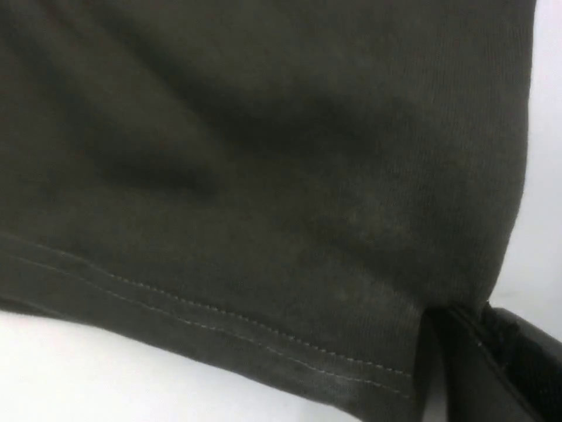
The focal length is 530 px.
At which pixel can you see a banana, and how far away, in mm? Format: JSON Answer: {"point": null, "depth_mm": null}
